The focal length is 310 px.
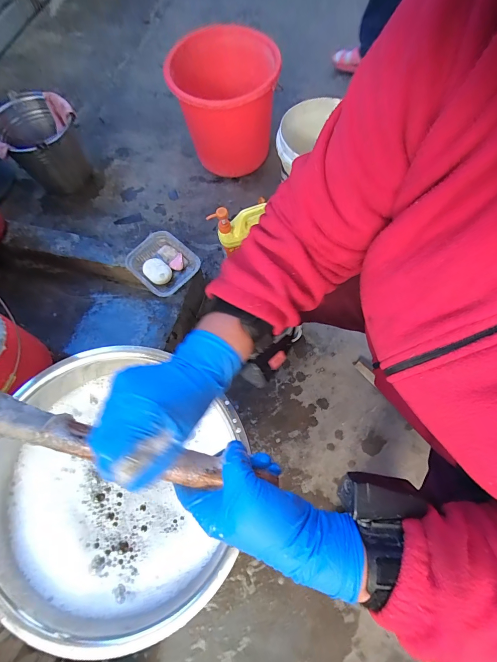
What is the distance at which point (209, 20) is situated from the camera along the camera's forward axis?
154.0 cm

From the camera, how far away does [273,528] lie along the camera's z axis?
0.772 feet

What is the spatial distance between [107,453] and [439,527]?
270 millimetres

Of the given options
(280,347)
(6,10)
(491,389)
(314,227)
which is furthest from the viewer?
(6,10)

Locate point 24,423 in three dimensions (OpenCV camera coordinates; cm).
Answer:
(-21.1, 8.8, 29.9)

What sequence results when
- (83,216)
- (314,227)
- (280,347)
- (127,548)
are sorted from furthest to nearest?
(83,216)
(127,548)
(280,347)
(314,227)

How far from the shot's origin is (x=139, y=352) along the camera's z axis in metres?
0.49

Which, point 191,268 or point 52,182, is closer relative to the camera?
point 191,268

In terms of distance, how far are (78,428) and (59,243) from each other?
77.9cm

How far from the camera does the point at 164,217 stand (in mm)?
1098

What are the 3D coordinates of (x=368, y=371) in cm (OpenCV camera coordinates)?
(32.4, 11.2, 80.7)

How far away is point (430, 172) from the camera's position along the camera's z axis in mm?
188

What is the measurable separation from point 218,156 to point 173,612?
115.5 cm

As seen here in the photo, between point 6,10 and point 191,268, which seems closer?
point 191,268

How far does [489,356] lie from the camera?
19.6 centimetres

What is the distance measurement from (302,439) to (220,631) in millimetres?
452

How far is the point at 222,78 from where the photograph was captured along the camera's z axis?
3.285 ft

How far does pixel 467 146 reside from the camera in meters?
0.17

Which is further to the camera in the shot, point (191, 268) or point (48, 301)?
point (48, 301)

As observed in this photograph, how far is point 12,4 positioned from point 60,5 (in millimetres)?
247

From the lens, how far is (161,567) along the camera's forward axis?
0.43m

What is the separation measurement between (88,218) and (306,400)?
0.95m

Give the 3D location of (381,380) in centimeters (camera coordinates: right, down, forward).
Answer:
(18.9, 7.1, 42.3)
